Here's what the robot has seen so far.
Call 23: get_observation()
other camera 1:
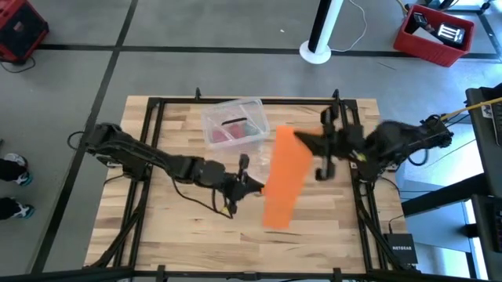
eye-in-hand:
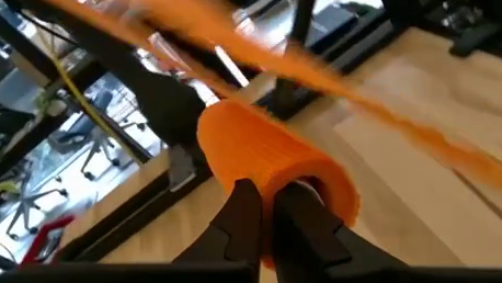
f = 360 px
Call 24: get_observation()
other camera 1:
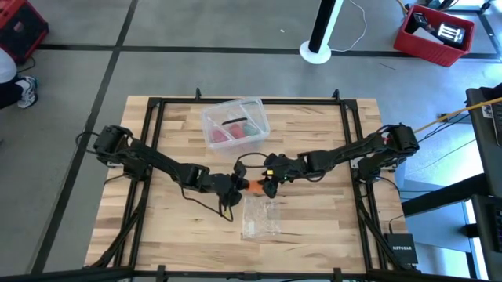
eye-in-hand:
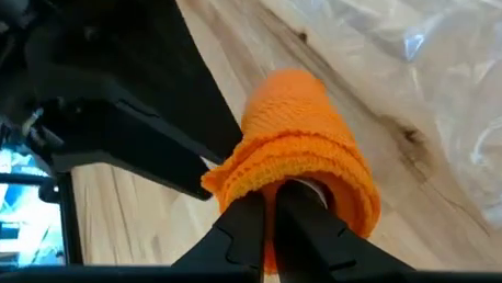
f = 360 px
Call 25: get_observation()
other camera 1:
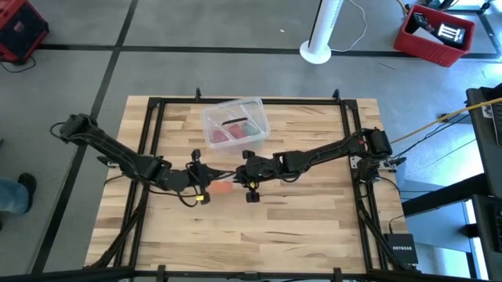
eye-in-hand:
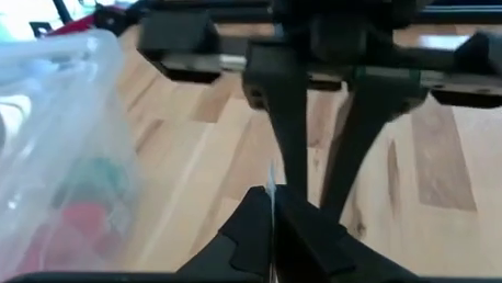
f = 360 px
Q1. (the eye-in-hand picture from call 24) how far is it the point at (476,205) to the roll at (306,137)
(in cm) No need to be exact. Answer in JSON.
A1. {"answer_cm": 11}

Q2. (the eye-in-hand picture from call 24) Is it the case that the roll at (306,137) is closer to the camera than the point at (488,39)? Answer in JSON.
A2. {"answer": true}

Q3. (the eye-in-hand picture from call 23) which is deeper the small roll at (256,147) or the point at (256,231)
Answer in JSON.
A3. {"answer": "small roll at (256,147)"}

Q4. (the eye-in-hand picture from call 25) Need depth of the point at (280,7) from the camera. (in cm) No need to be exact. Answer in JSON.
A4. {"answer_cm": 16}

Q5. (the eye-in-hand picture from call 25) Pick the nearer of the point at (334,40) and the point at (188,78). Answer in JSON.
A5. {"answer": "point at (334,40)"}

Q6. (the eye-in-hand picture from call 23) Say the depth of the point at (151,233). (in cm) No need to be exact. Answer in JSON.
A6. {"answer_cm": 58}

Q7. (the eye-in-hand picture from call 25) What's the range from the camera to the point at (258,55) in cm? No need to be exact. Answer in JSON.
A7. {"answer_cm": 17}

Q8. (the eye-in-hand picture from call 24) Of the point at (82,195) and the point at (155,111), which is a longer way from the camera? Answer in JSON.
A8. {"answer": "point at (82,195)"}

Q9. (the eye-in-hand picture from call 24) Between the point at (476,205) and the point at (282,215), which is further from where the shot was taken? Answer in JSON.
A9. {"answer": "point at (476,205)"}

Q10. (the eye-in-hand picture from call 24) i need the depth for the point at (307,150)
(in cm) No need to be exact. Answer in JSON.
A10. {"answer_cm": 10}

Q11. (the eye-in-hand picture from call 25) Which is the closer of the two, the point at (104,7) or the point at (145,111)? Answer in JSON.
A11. {"answer": "point at (145,111)"}

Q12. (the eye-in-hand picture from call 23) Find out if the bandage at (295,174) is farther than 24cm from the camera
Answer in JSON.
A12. {"answer": false}

